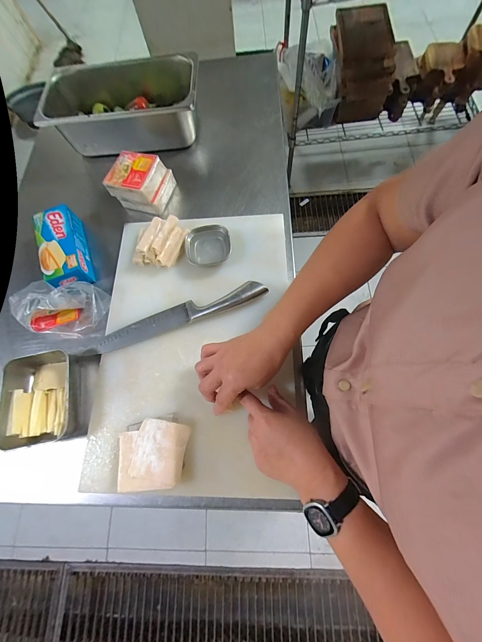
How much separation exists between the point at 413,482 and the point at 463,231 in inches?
6.19

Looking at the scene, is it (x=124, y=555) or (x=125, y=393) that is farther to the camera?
(x=124, y=555)

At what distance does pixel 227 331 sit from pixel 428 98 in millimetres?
1846

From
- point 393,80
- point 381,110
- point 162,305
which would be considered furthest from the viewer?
point 381,110

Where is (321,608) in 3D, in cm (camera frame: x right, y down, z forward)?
(34.3, 123.1, 115.1)

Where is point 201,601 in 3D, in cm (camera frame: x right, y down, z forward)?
(-17.6, 123.6, 118.6)

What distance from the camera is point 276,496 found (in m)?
0.353

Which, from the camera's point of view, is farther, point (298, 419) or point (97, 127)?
point (97, 127)

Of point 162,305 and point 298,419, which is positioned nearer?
point 298,419

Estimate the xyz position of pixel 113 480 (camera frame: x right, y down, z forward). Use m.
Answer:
(-0.179, 0.223, 0.377)

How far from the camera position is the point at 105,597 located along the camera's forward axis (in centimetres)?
120.3

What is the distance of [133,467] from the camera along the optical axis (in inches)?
14.21

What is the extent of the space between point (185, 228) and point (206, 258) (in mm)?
78

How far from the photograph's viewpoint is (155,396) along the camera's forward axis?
1.343 ft

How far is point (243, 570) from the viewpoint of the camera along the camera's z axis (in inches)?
41.96

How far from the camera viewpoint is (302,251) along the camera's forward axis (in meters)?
1.601

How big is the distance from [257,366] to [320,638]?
4.784 feet

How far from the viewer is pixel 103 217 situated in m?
0.570

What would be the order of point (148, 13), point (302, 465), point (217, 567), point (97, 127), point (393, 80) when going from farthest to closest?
point (393, 80) > point (217, 567) > point (148, 13) > point (97, 127) > point (302, 465)

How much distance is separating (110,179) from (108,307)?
0.828 feet

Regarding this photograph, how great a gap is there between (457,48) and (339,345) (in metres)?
1.846

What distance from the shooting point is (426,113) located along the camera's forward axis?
1487 millimetres

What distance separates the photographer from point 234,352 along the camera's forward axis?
340 millimetres
